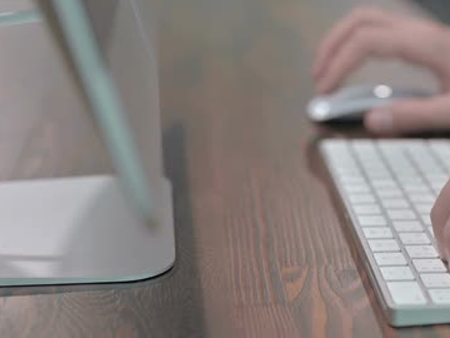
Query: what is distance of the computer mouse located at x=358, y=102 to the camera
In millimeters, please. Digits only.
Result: 946
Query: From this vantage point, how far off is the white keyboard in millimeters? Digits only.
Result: 696
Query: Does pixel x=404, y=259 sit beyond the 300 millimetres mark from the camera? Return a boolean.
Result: True
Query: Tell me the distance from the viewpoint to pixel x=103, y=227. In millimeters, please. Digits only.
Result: 718
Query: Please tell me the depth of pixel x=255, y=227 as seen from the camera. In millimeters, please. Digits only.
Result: 751
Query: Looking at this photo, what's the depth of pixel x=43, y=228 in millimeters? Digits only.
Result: 716
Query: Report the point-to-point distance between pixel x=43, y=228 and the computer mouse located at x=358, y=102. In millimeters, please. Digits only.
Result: 310
